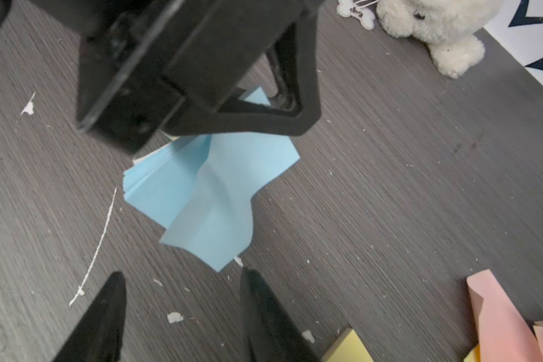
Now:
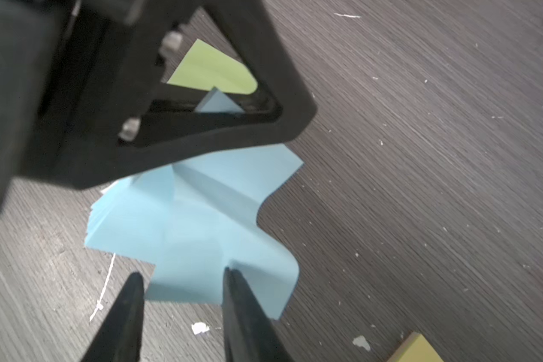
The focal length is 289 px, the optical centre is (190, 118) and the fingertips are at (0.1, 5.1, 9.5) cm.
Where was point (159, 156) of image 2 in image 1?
[223, 128]
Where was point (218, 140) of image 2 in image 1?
[256, 122]
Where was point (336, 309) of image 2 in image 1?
[290, 307]
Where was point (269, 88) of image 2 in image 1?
[299, 90]
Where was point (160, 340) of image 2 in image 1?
[137, 327]
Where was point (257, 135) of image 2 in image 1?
[280, 125]
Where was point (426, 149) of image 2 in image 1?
[362, 183]
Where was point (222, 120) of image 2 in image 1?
[261, 108]
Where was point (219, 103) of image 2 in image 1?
[258, 97]
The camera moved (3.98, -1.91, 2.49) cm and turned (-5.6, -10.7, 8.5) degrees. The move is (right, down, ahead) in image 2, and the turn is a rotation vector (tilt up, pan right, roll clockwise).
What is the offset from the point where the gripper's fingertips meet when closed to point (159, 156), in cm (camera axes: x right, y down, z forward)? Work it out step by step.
In image 1: (223, 128)
Lens distortion: small
Corrected for the turn = (223, 128) rotated by (5.6, 10.7, -8.5) degrees = (279, 90)
Parallax in x = 279 - 159 = 120 px
Pixels from centre = 279 - 190 = 89 px
Depth = (focal length * move right - pixels from centre * move ahead) / parallax = (289 * 3.98 - 89 * 2.49) / 120 = (1150.22 - 221.61) / 120 = 928.61 / 120 = 7.7 cm
Right of the camera = (x - centre x) * depth / focal length = (159 - 190) * 7.7 / 289 = -0.8 cm
Down from the camera = (y - centre y) * depth / focal length = (156 - 118) * 7.7 / 289 = 1.0 cm
Offset = (right, down, depth) - fingertips = (-0.8, 1.0, 7.7) - (0.1, 5.1, 9.5) = (-0.9, -4.1, -1.8) cm
Between the fingers? no
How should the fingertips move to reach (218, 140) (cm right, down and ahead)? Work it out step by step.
In image 1: (256, 122)
Lens distortion: small
Corrected for the turn = (256, 122) rotated by (5.6, 10.7, -8.5) degrees = (314, 78)
Parallax in x = 314 - 218 = 96 px
Pixels from centre = 314 - 190 = 124 px
Depth = (focal length * move right - pixels from centre * move ahead) / parallax = (289 * 3.98 - 124 * 2.49) / 96 = (1150.22 - 308.76) / 96 = 841.46 / 96 = 8.8 cm
Right of the camera = (x - centre x) * depth / focal length = (218 - 190) * 8.8 / 289 = 0.9 cm
Down from the camera = (y - centre y) * depth / focal length = (140 - 118) * 8.8 / 289 = 0.7 cm
Offset = (right, down, depth) - fingertips = (0.9, 0.7, 8.8) - (0.1, 5.1, 9.5) = (0.8, -4.4, -0.7) cm
Between the fingers? no
